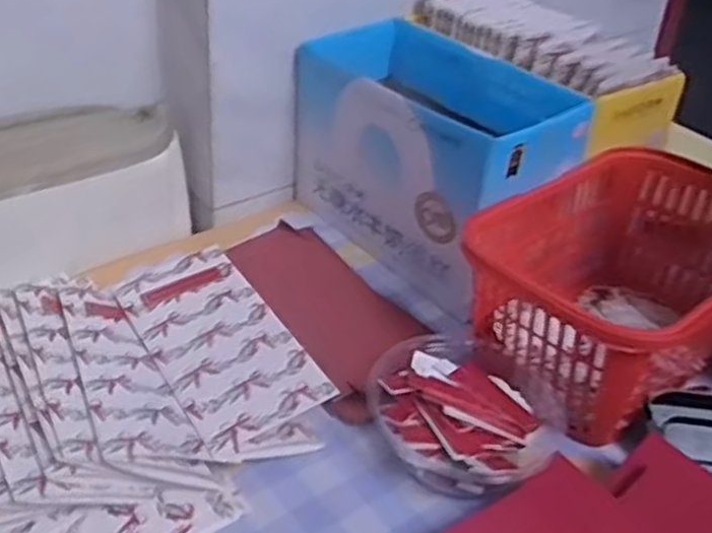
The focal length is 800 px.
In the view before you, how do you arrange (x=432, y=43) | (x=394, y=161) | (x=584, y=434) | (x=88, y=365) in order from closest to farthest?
(x=88, y=365) → (x=584, y=434) → (x=394, y=161) → (x=432, y=43)

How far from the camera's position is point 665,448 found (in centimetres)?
50.2

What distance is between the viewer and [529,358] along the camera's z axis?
0.544m

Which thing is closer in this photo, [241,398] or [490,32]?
[241,398]

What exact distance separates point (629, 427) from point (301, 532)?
22.4 centimetres

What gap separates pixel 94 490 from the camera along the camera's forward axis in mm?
448

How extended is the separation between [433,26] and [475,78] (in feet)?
0.279

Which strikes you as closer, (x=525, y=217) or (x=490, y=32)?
(x=525, y=217)

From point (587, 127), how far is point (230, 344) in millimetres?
305

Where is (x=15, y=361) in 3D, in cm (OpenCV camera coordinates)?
(-21.1, 5.9, 48.6)

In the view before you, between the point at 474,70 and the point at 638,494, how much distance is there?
0.351 m

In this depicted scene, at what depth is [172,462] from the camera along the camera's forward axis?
1.509 ft

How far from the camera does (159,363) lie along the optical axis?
522mm

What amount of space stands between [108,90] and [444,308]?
0.345m

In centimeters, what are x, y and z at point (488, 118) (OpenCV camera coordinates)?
(10.6, -12.1, 65.7)

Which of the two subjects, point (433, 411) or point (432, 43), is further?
point (432, 43)

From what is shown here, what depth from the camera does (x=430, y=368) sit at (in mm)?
542

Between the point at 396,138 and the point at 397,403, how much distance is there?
0.204 metres

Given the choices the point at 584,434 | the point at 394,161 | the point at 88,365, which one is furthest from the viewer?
the point at 394,161

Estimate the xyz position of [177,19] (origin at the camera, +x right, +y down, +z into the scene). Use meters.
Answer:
(-0.146, -0.202, 0.627)

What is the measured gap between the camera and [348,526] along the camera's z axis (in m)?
0.483

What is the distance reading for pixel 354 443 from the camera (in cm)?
53.1

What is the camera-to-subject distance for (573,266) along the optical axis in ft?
2.179
